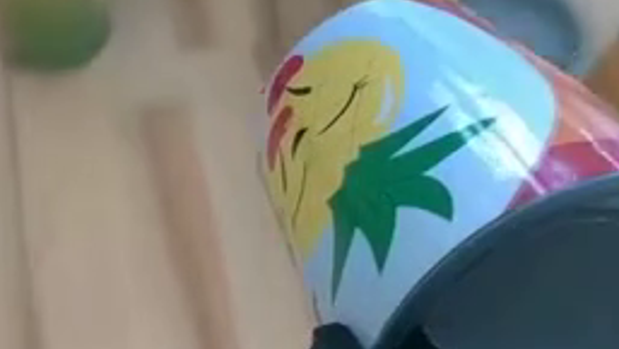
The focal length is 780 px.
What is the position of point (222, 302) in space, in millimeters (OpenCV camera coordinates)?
(-43, 64, 388)

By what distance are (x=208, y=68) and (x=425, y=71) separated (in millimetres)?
337

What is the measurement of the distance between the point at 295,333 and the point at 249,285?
0.034 metres

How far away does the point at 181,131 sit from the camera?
1.409 feet

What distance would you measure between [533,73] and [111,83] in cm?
35.1

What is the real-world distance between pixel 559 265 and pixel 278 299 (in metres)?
0.275

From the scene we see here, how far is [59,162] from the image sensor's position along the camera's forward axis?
0.413 m

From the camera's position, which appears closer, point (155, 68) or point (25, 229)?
point (25, 229)

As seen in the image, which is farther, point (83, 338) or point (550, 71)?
point (83, 338)

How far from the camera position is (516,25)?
367 millimetres

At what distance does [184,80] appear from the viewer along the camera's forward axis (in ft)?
1.459

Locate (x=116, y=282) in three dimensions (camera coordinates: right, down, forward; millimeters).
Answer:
(-96, 54, 386)

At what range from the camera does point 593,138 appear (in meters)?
0.105

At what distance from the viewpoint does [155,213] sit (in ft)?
1.332

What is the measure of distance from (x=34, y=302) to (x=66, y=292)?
15 mm

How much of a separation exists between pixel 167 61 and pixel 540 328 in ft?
1.157

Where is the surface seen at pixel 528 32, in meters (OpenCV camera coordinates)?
(0.100, -0.065, 0.366)

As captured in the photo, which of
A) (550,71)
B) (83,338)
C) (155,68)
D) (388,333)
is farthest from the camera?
(155,68)

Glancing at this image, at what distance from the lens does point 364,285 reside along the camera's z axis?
0.105m

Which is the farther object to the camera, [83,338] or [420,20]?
[83,338]

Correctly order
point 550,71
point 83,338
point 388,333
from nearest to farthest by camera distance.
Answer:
point 388,333
point 550,71
point 83,338

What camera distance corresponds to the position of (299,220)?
0.415 ft

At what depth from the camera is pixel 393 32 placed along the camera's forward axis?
0.453ft
